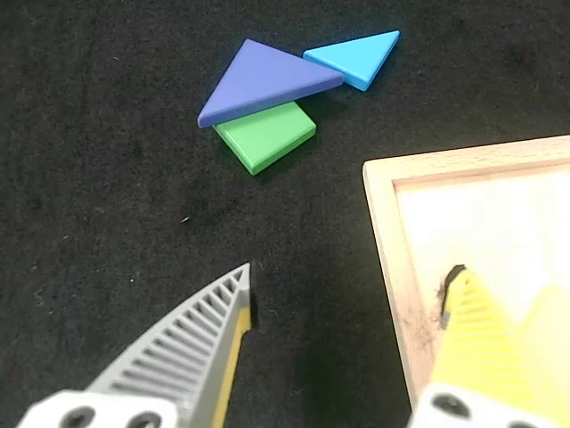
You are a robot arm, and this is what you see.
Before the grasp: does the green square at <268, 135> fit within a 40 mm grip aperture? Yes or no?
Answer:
Yes.
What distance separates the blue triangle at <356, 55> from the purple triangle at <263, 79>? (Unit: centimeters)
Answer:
Somewhere around 5 cm.
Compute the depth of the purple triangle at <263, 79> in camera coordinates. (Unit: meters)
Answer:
Roughly 0.17 m from the viewpoint.
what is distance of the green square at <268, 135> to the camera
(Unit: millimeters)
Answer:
173 mm, roughly.
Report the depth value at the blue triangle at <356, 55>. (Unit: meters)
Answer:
Roughly 0.19 m from the viewpoint.
